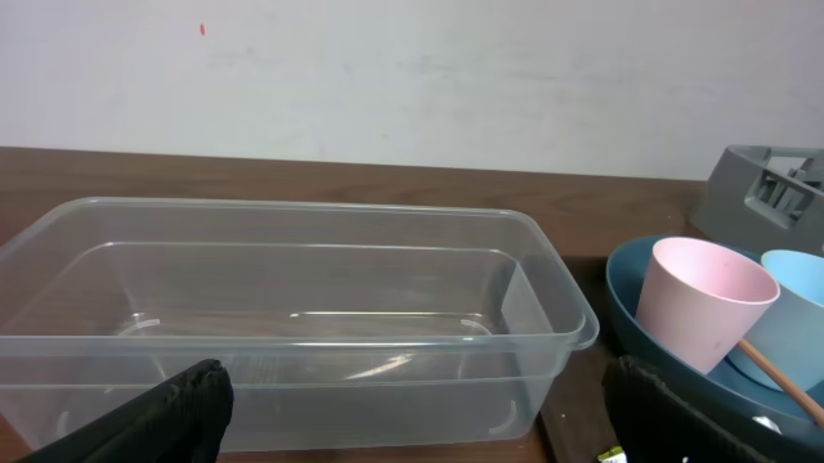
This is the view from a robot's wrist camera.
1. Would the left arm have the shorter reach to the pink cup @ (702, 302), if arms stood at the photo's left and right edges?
no
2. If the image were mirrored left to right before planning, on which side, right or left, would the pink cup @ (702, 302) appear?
left
